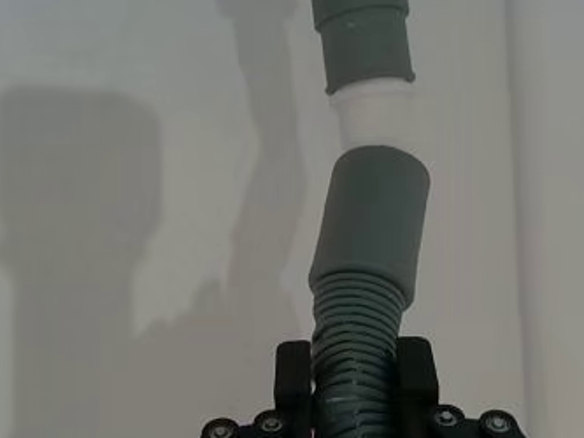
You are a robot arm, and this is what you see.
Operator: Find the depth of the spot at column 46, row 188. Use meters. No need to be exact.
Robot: approx. 0.20 m
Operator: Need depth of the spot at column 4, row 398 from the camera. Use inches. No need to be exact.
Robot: approx. 7 in
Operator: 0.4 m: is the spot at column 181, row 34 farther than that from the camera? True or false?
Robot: false
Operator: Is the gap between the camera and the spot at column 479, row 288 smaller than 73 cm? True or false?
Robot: true
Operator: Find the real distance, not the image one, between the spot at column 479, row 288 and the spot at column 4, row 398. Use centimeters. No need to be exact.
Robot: approx. 20 cm
